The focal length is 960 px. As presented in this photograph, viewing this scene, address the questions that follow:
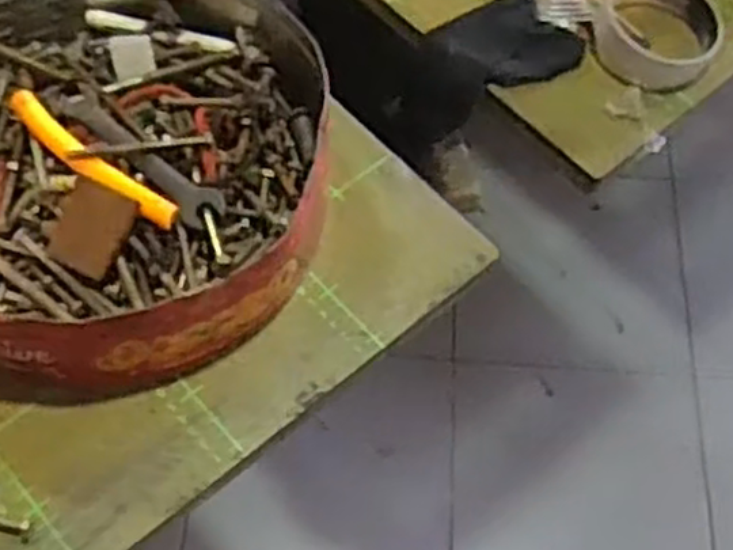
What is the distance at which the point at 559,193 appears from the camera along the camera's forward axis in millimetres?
1659

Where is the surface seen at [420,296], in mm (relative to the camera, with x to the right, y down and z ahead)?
(32, 14, 572)

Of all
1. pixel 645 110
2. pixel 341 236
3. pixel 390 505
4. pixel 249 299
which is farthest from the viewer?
pixel 390 505

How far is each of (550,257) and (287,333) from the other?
1170 mm

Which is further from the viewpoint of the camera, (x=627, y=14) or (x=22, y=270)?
(x=627, y=14)

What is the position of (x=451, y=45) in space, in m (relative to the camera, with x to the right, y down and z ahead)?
(0.059, -0.158, 0.682)

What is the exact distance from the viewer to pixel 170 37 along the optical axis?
2.042ft

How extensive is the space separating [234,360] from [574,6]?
345 mm

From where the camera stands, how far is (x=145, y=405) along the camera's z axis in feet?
1.722

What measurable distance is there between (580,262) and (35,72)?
1180mm

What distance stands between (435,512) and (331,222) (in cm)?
89.1

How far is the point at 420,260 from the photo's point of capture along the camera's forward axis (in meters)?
0.584

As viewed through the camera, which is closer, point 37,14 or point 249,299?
point 249,299

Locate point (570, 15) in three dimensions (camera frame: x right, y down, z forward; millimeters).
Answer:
(139, -175, 672)

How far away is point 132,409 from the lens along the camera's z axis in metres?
0.524

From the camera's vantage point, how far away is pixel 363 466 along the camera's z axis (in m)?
1.421

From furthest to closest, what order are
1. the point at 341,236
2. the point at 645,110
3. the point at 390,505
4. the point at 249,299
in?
the point at 390,505
the point at 645,110
the point at 341,236
the point at 249,299

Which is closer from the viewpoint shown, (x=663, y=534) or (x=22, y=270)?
(x=22, y=270)

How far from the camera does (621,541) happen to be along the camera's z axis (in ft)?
4.766

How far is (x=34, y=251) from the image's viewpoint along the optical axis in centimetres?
54.1

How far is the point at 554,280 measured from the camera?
165.6 cm

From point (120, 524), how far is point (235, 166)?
0.216m

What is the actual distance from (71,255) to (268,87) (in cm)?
15.9
